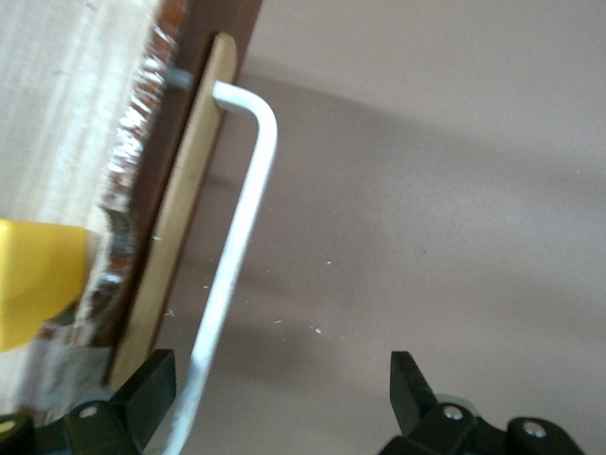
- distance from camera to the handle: 15.0 centimetres.
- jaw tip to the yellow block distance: 12.0 centimetres.
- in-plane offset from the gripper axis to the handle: Left: 2.0 centimetres, up: 11.7 centimetres.
